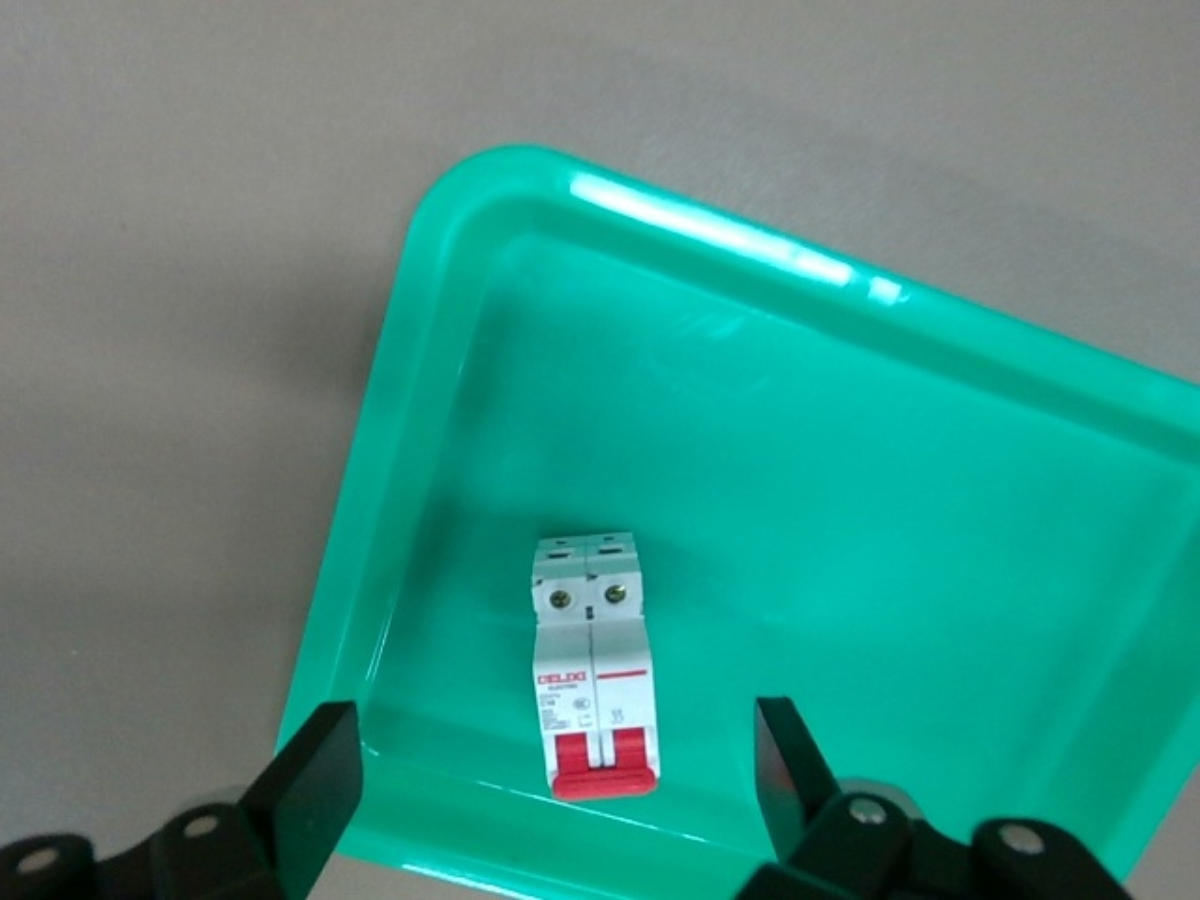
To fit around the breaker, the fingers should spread 3.4 cm.
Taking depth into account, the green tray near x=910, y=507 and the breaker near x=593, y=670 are 13.7 cm apart.
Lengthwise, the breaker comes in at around 8.5 cm.
